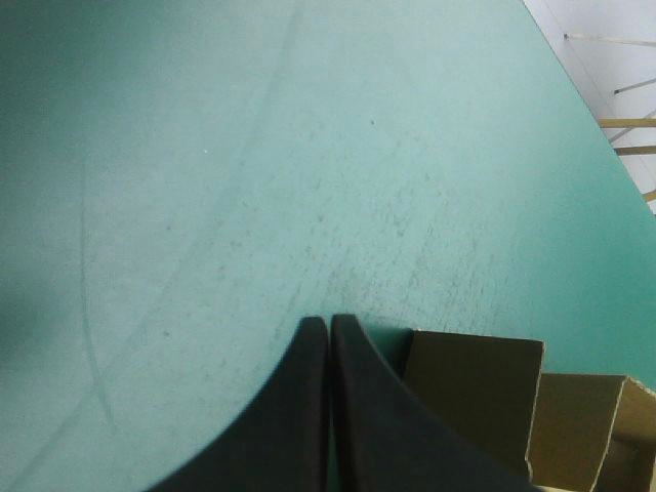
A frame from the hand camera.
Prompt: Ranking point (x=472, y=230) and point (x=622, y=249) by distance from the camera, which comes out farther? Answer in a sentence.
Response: I'd go with point (x=622, y=249).

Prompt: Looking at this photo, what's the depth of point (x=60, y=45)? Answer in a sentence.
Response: Its depth is about 229 mm.

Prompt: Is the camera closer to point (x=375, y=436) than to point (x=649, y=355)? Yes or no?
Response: Yes.

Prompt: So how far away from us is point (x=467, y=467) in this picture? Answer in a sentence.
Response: It's roughly 62 mm from the lens.

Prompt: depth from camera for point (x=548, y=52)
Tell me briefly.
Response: 542 mm.

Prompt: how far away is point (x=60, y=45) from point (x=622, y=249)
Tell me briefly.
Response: About 624 mm apart.

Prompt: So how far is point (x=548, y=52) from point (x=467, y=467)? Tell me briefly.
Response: 568 mm or so.

